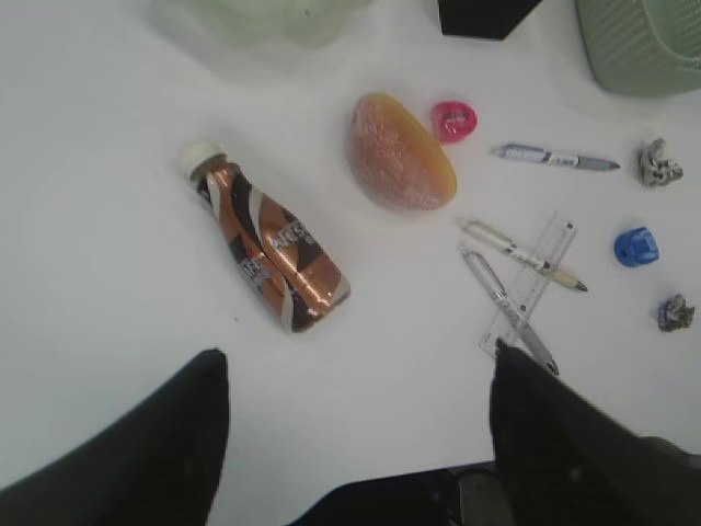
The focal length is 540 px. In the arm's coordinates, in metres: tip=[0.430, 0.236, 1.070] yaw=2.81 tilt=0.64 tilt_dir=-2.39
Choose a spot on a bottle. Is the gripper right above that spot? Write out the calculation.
Bottle: at (269, 248)
Where the gripper would land: (221, 356)
Gap right in the picture ≈ 0.024 m
Gap up in the picture ≈ 0.076 m
Picture right, in the arm's axes = (cos(yaw), sin(yaw)) = (cos(2.81), sin(2.81)) = (-0.946, 0.326)
Picture up, in the arm's axes = (-sin(yaw), cos(yaw)) = (-0.326, -0.946)
Move = gap right · picture right + gap up · picture up = 0.024 · (-0.946, 0.326) + 0.076 · (-0.326, -0.946) = (-0.047, -0.064) m
Target = tip + move = (0.430, 0.236) + (-0.047, -0.064) = (0.383, 0.172) m
Distance to move = √((-0.047)² + (-0.064)²) = 0.079 m
Lined up (within 0.02 m)? 0.079 ≥ 0.02, so no
